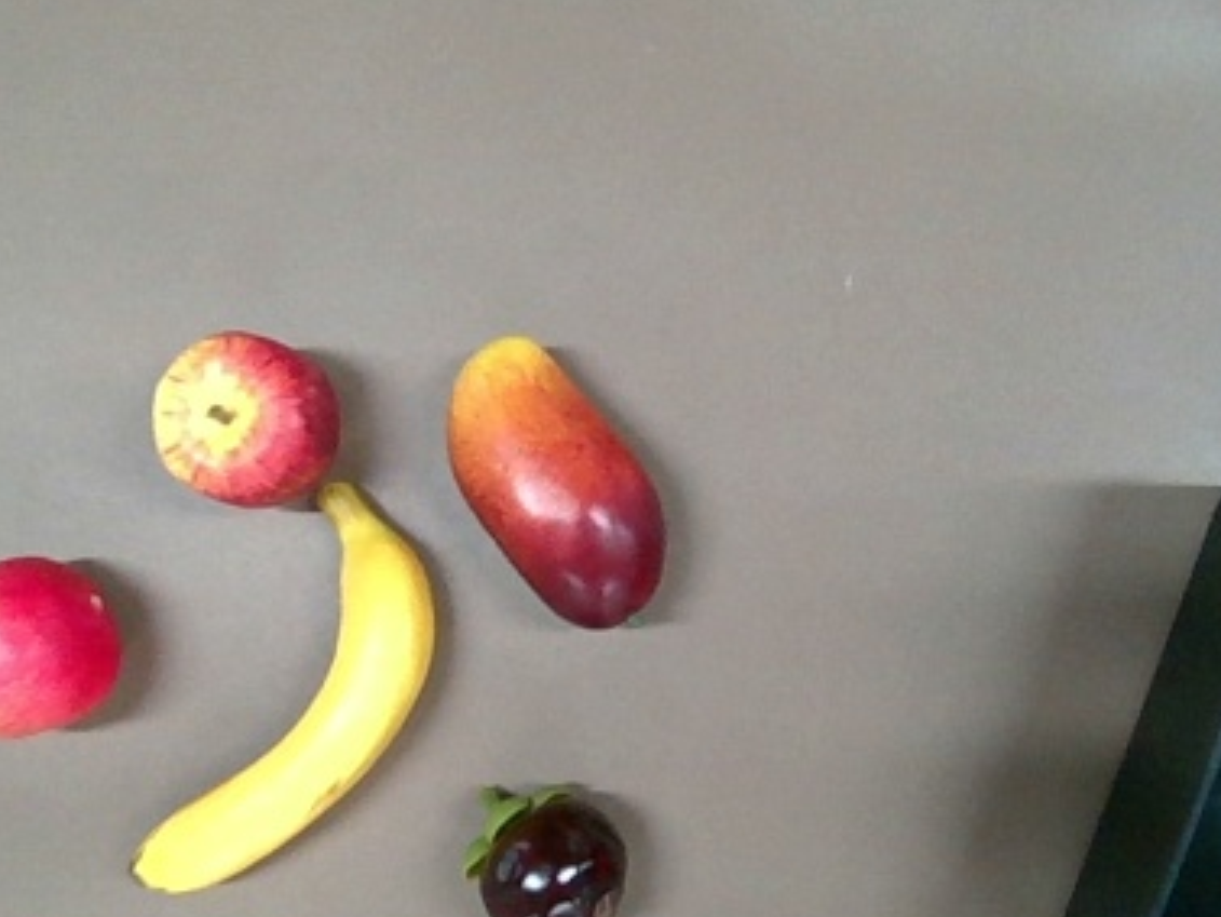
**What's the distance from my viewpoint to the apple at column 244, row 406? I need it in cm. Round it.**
about 48 cm

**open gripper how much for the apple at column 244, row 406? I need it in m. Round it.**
about 0.07 m

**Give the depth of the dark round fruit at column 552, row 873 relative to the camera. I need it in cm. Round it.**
about 48 cm

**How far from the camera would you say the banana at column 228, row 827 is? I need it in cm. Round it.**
about 52 cm

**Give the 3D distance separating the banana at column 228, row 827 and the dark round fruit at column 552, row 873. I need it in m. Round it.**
about 0.14 m

